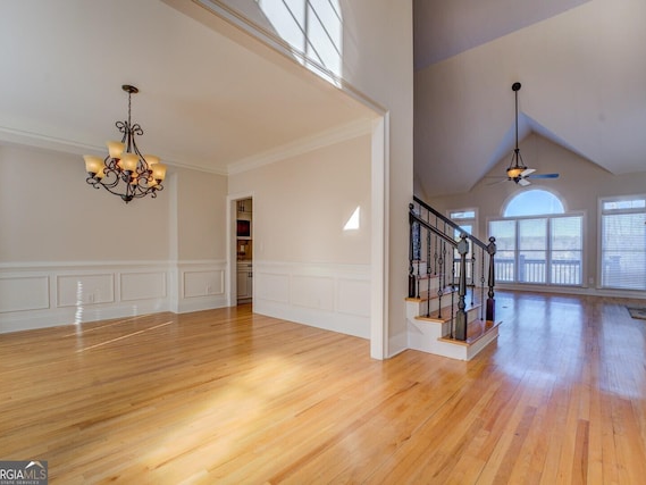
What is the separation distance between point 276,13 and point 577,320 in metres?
5.43

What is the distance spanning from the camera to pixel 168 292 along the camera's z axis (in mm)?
5668

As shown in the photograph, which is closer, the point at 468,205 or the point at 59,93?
the point at 59,93

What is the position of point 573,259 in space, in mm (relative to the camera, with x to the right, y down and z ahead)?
(6001, 405, 7061)

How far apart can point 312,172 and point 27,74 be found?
3.06 m

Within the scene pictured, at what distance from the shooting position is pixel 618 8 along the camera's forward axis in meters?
4.34

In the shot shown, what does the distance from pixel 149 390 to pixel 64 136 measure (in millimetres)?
3825

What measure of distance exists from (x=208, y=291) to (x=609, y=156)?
28.5 ft

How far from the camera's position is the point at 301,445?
5.72ft

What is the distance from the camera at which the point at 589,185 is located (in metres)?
6.88

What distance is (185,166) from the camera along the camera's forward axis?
5.56 meters

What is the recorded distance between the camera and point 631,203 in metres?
6.40

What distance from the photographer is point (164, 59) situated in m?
2.78

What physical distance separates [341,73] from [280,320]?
357cm

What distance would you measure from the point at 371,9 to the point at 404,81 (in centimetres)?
76

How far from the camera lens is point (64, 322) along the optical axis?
4.66 meters

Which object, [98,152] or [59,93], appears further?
[98,152]

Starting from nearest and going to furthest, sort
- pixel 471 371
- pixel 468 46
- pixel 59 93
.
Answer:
pixel 471 371 → pixel 59 93 → pixel 468 46

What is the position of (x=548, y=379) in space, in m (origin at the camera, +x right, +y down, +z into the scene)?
(1.88, 1.14, 2.47)

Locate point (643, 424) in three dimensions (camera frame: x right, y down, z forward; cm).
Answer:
(198, 112, 181)

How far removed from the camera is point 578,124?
607 centimetres

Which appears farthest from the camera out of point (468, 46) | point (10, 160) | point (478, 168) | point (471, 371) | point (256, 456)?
point (478, 168)

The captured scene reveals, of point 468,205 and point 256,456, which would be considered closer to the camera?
point 256,456
